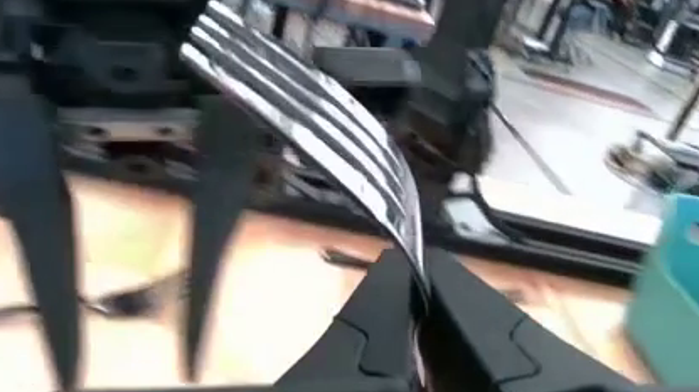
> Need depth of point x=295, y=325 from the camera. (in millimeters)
Approx. 373 millimeters
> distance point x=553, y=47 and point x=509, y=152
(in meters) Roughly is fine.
Approx. 1.96 meters
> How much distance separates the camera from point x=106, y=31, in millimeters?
Approx. 160 millimeters
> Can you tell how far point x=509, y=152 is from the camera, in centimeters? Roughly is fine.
Approx. 320 centimeters
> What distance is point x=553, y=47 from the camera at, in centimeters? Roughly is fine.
Approx. 468 centimeters
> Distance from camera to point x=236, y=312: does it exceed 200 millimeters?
Yes
